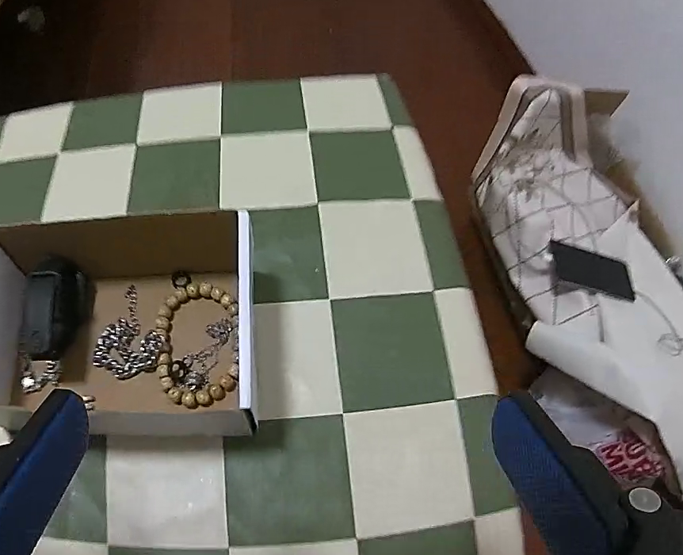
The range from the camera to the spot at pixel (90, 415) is 0.22 meters.
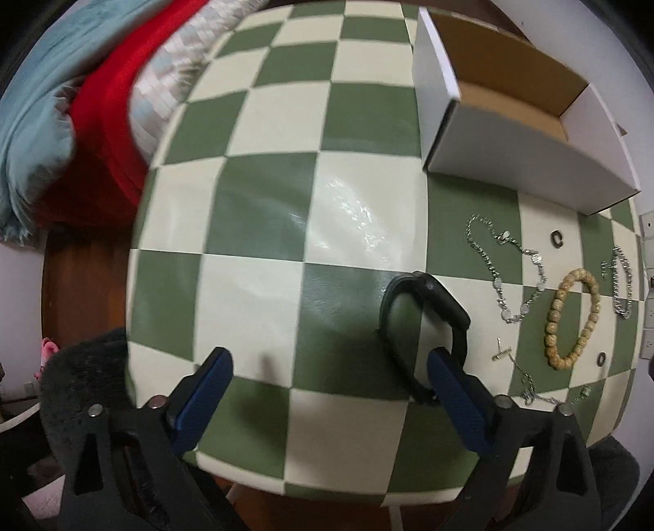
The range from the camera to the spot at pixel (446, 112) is 0.09 meters.
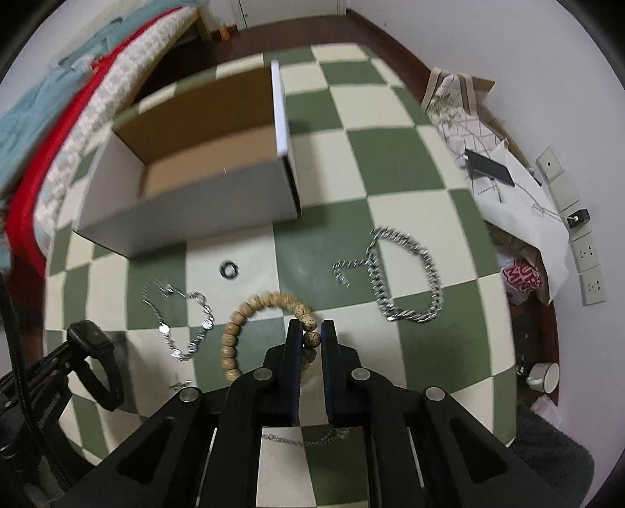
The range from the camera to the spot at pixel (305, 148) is 0.20 meters.
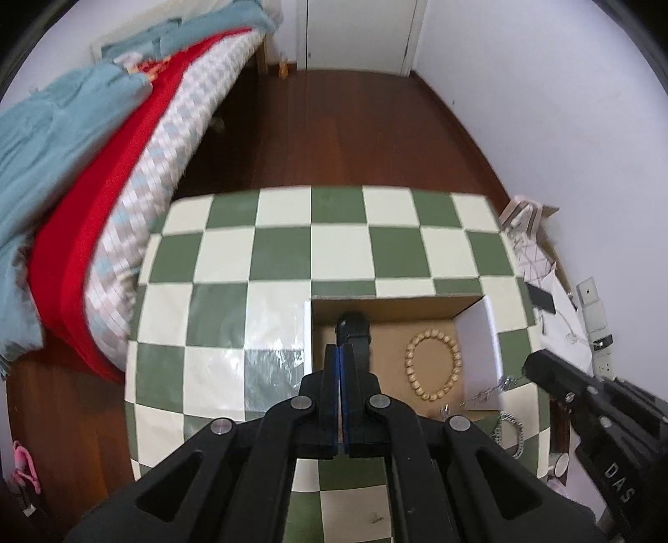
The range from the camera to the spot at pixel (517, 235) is 0.66 meters.
